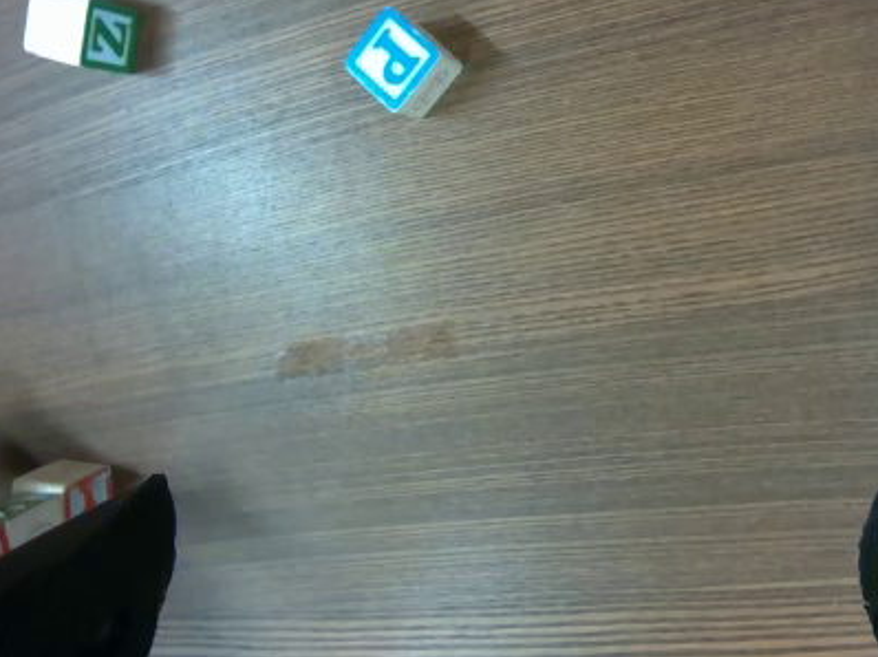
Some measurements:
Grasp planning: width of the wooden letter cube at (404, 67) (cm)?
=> ~3.7 centimetres
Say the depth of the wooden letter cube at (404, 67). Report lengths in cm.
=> ~27.3 centimetres
